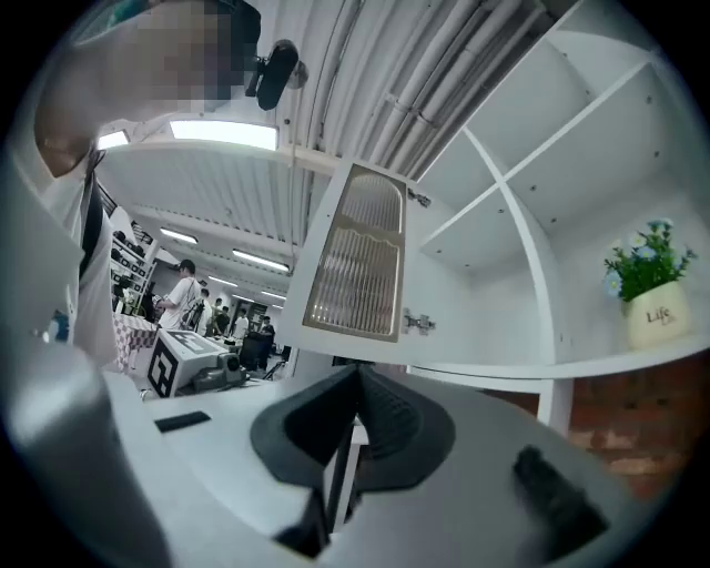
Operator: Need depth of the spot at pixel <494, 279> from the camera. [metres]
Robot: 0.427
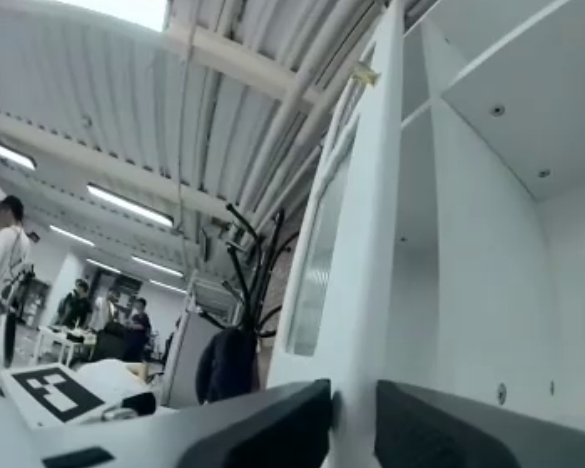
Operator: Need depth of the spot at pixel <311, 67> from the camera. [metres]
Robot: 1.117
